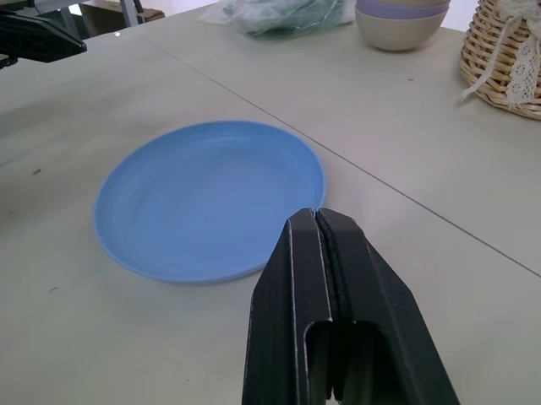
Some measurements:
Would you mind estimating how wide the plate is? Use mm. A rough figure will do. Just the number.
192

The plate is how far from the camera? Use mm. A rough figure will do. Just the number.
292

